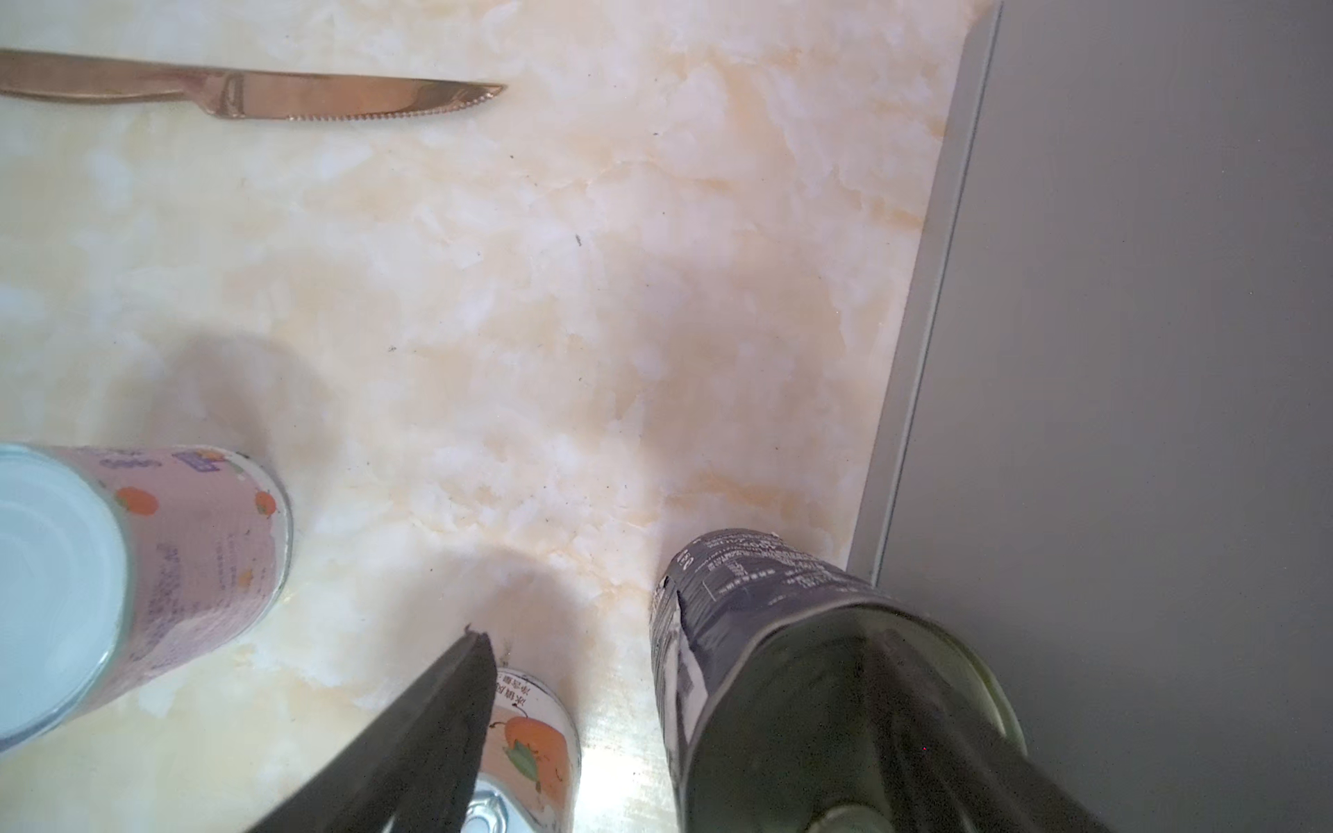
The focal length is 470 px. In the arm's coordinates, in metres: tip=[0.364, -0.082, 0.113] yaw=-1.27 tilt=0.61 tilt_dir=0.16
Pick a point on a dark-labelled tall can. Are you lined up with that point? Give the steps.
Dark-labelled tall can: at (766, 623)
Going straight down, the gripper lands at: (644, 562)
Gap right in the picture ~ 0.021 m
Gap up in the picture ~ 0.005 m, after correcting for the viewing angle (in raw pixels, the point is below the landing spot)
Picture right, in the arm's axes = (cos(yaw), sin(yaw)) = (cos(-1.27), sin(-1.27)) = (0.296, -0.955)
Picture up, in the arm's axes = (-sin(yaw), cos(yaw)) = (0.955, 0.296)
Move = gap right * picture right + gap up * picture up = 0.021 * (0.296, -0.955) + 0.005 * (0.955, 0.296) = (0.011, -0.019) m
Target = tip + move = (0.364, -0.082) + (0.011, -0.019) = (0.375, -0.101) m
Distance to move = sqrt(0.011**2 + (-0.019)**2) = 0.022 m
Lined up (within 0.02 m)? 0.022 >= 0.02, so no
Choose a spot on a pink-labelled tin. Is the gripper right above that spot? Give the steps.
Pink-labelled tin: at (146, 539)
Going straight down, the gripper lands at: (644, 562)
Gap right in the picture ~ -0.141 m
Gap up in the picture ~ 0.019 m
Picture right, in the arm's axes = (cos(yaw), sin(yaw)) = (cos(-1.27), sin(-1.27)) = (0.296, -0.955)
Picture up, in the arm's axes = (-sin(yaw), cos(yaw)) = (0.955, 0.296)
Move = gap right * picture right + gap up * picture up = -0.141 * (0.296, -0.955) + 0.019 * (0.955, 0.296) = (-0.024, 0.140) m
Target = tip + move = (0.364, -0.082) + (-0.024, 0.140) = (0.340, 0.058) m
Distance to move = sqrt((-0.024)**2 + 0.140**2) = 0.142 m
Lined up (within 0.02 m)? 0.142 >= 0.02, so no
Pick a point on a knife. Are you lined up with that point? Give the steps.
Knife: at (233, 94)
Going straight down, the gripper lands at: (644, 562)
Gap right in the picture ~ -0.173 m
Gap up in the picture ~ 0.181 m
Picture right, in the arm's axes = (cos(yaw), sin(yaw)) = (cos(-1.27), sin(-1.27)) = (0.296, -0.955)
Picture up, in the arm's axes = (-sin(yaw), cos(yaw)) = (0.955, 0.296)
Move = gap right * picture right + gap up * picture up = -0.173 * (0.296, -0.955) + 0.181 * (0.955, 0.296) = (0.122, 0.219) m
Target = tip + move = (0.364, -0.082) + (0.122, 0.219) = (0.486, 0.137) m
Distance to move = sqrt(0.122**2 + 0.219**2) = 0.251 m
Lined up (within 0.02 m)? 0.251 >= 0.02, so no
